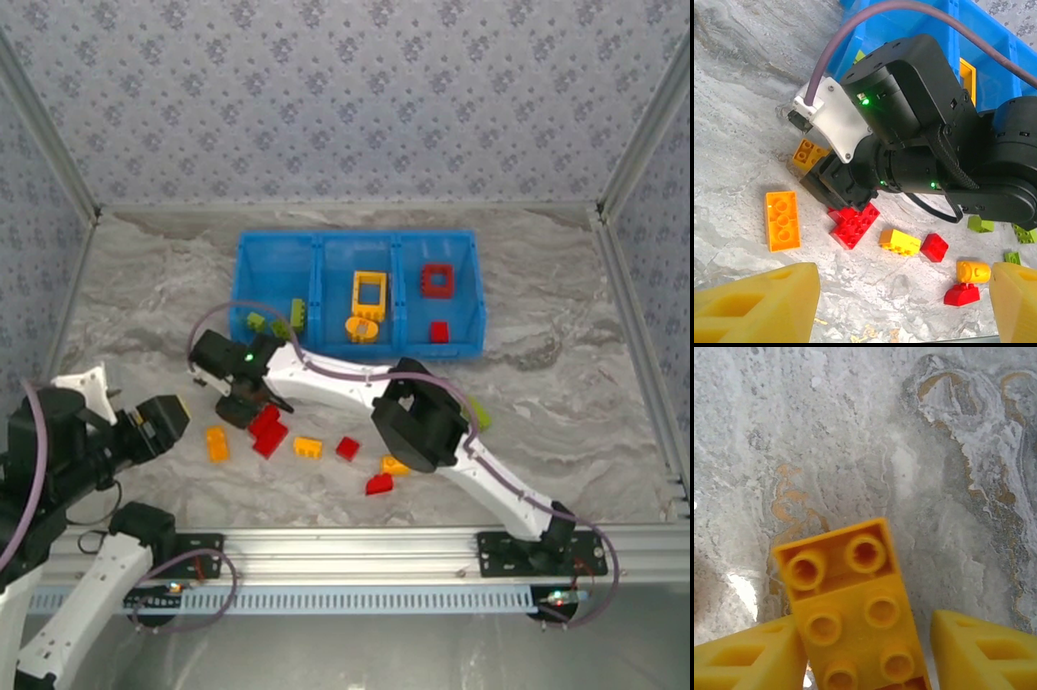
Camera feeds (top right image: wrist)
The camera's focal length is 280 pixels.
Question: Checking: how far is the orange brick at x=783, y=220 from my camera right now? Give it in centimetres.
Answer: 30.7 centimetres

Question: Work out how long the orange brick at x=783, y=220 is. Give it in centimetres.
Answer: 6.5 centimetres

